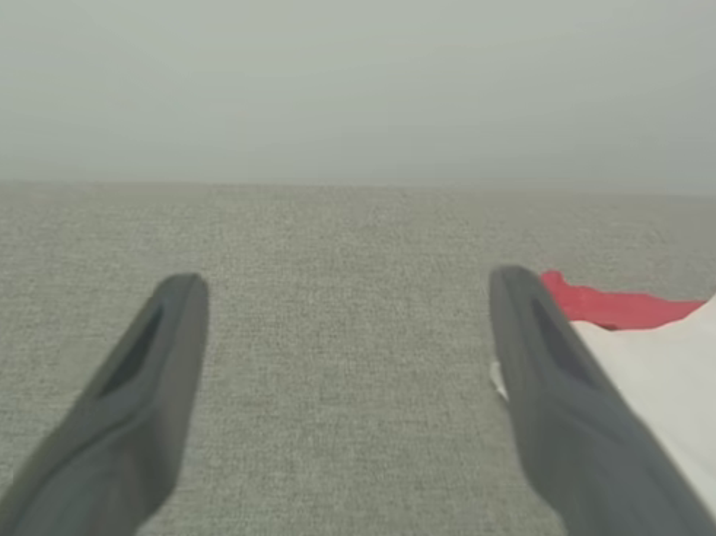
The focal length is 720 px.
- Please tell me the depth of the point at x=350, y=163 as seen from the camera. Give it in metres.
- The point at x=350, y=163 sits about 0.577 metres away.
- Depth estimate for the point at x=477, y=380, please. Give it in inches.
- Approximately 10.5 inches.
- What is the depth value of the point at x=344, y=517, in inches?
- That's 8.5 inches.
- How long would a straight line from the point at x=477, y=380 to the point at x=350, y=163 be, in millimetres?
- 340 millimetres
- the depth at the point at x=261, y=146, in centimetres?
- It's roughly 56.6 centimetres from the lens.
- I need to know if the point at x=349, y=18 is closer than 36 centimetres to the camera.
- no
